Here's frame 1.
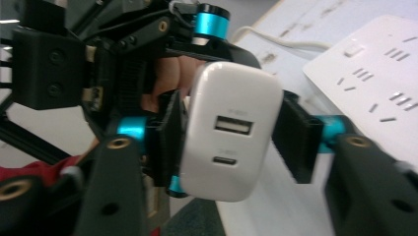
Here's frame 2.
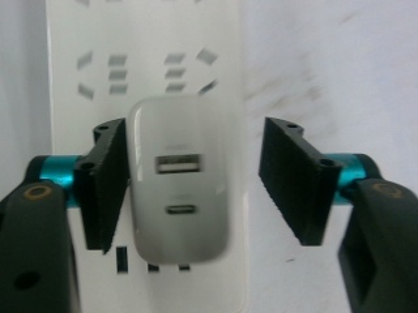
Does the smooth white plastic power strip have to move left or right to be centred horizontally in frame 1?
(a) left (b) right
(a) left
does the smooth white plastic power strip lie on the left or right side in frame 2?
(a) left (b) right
(a) left
